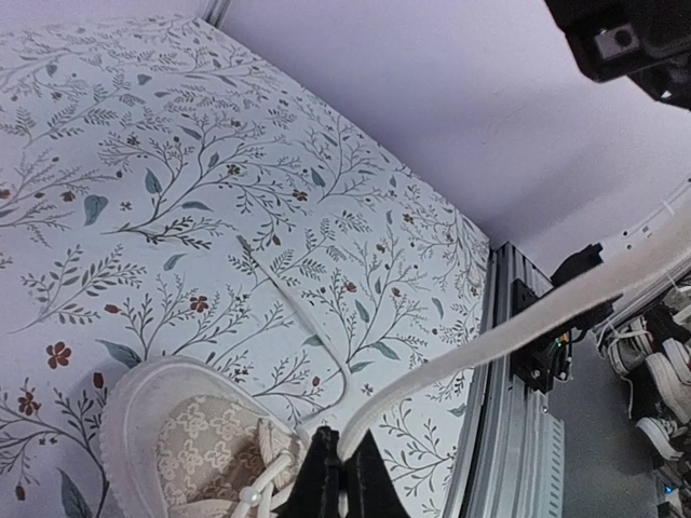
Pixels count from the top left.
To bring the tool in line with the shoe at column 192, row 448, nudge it left.
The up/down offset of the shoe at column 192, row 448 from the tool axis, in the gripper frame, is 5.9cm down.
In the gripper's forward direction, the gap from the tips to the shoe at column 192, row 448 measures 3.1cm.
